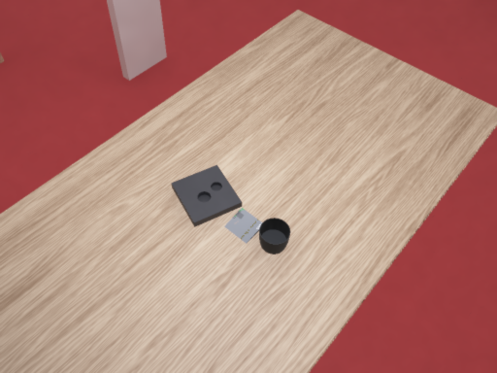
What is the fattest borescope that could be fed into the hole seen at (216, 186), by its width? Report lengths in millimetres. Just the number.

29

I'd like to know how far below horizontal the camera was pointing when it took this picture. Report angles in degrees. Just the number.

52

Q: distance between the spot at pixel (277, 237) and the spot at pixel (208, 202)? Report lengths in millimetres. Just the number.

191

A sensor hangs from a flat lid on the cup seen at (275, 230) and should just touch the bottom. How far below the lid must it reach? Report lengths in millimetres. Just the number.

45

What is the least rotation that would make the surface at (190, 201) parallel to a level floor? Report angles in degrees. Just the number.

0

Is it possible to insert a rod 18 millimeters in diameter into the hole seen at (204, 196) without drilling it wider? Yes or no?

yes

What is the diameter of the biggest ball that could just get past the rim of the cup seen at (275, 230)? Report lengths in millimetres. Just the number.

69

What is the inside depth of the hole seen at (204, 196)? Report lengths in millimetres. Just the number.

14

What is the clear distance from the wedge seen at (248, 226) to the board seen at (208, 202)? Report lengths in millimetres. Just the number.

10

